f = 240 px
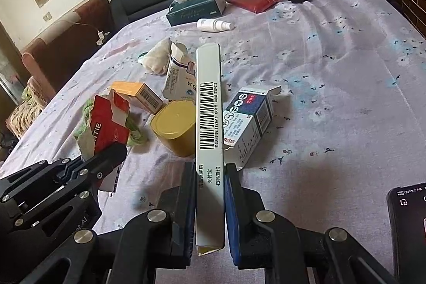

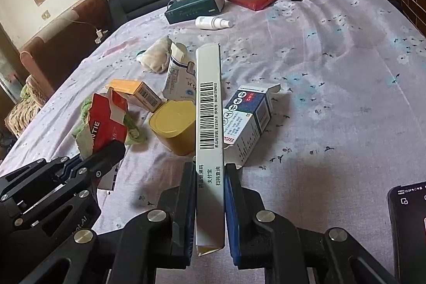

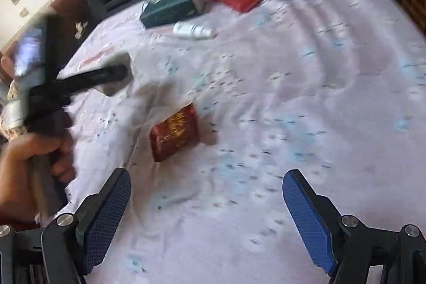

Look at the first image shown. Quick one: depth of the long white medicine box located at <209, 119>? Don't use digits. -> one hundred twenty-one millimetres
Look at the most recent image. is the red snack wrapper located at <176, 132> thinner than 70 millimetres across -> yes
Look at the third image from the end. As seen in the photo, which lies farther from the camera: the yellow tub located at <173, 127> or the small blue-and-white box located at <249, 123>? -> the yellow tub
